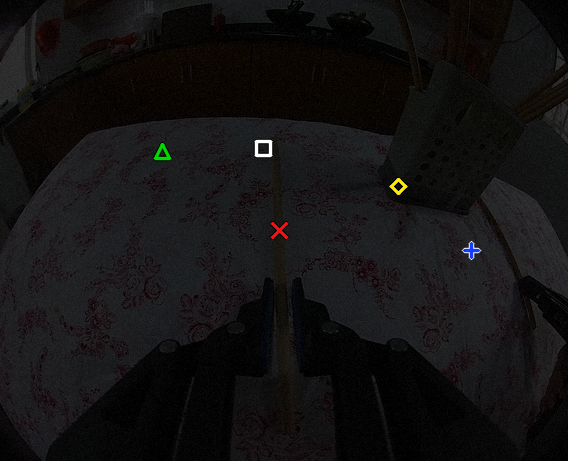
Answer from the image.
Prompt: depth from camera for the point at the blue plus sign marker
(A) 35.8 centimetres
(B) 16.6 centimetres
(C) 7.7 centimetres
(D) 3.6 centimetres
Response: (B) 16.6 centimetres

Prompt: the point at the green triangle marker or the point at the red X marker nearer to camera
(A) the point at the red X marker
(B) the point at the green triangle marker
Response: (A) the point at the red X marker

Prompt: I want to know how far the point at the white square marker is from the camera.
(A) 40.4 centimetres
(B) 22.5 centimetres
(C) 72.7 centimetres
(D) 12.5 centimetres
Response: (B) 22.5 centimetres

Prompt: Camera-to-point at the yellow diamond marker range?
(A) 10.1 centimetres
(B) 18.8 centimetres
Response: (B) 18.8 centimetres

